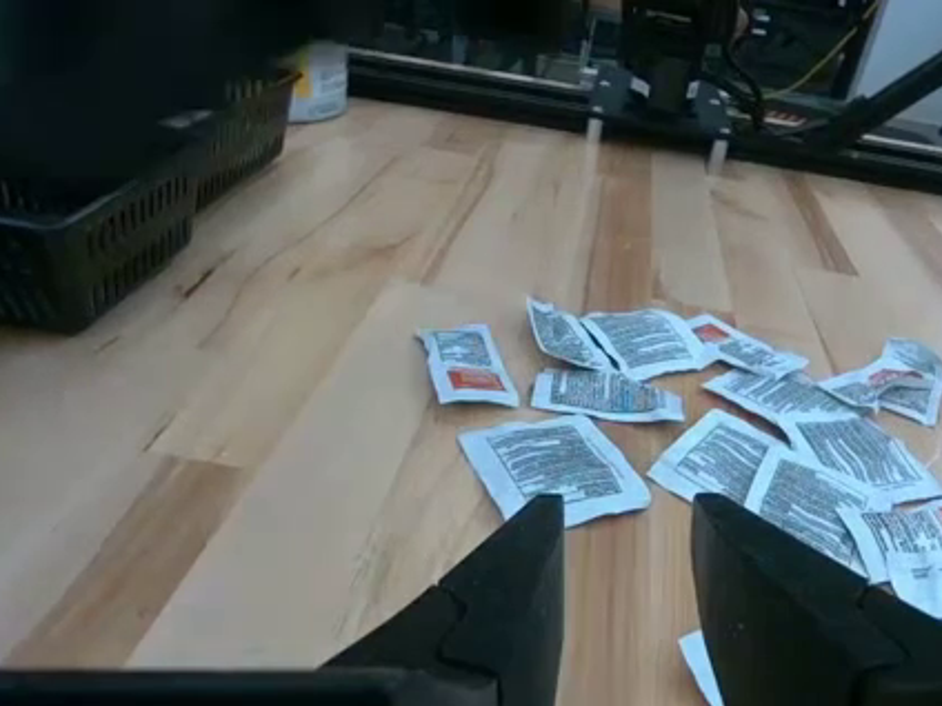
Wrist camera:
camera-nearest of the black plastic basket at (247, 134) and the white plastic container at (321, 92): the black plastic basket
